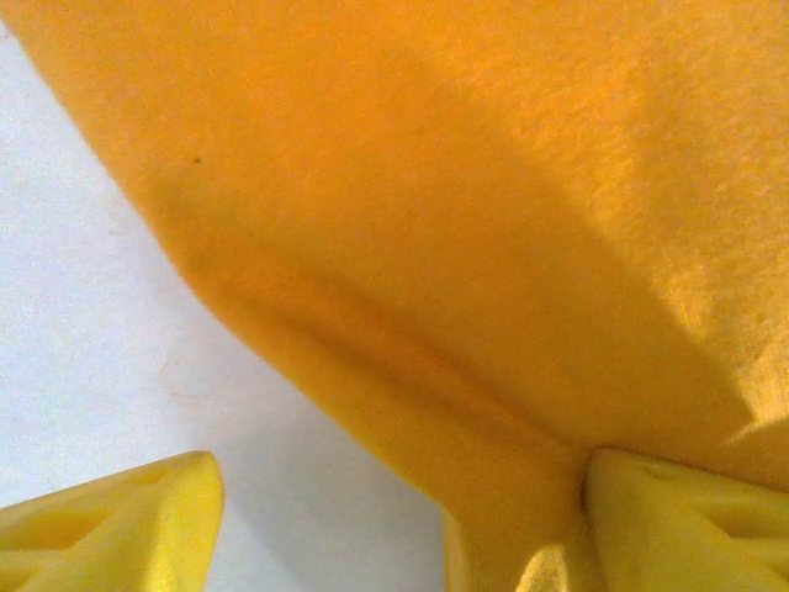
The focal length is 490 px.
<question>how far ahead of the gripper tips is the orange cloth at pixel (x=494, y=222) along its axis</question>
<answer>2.7 cm</answer>
<question>Tell me the horizontal and vertical moves to align the end effector with the orange cloth.</question>
<answer>Right by 1.9 cm, up by 4.2 cm</answer>
